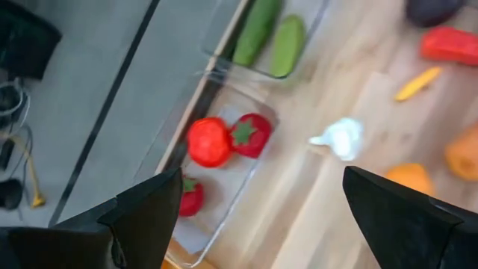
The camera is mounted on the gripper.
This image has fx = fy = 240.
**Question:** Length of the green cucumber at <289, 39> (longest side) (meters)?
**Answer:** 0.10 metres

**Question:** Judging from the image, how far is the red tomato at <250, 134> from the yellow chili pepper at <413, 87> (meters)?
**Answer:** 0.23 metres

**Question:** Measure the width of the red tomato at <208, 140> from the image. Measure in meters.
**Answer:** 0.07 metres

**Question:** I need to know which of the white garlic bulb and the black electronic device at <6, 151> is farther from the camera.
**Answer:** the black electronic device

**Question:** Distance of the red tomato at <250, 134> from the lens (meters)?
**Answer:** 0.34 metres

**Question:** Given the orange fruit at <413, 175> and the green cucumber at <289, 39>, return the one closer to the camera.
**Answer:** the orange fruit

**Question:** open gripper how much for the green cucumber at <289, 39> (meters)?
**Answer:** 0.05 metres

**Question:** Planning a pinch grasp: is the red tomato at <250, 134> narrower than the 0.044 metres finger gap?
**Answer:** nope

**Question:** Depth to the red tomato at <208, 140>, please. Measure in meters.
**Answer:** 0.37 metres

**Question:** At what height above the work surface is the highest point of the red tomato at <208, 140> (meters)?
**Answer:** 0.06 metres

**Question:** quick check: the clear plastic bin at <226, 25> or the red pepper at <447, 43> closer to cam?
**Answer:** the red pepper

